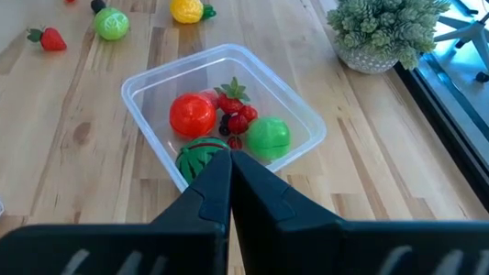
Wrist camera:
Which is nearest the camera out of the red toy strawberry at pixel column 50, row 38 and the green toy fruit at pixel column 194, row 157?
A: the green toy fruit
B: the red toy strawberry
A
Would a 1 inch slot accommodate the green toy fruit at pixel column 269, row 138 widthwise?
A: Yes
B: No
B
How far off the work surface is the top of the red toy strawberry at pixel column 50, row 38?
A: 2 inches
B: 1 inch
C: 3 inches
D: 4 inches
B
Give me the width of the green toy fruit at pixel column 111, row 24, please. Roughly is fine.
2 inches
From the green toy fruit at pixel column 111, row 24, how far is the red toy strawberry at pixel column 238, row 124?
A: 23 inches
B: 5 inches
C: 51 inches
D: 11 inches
D
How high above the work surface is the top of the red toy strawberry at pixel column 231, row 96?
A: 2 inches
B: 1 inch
A
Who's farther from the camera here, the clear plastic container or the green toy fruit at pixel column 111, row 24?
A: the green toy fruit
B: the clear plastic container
A
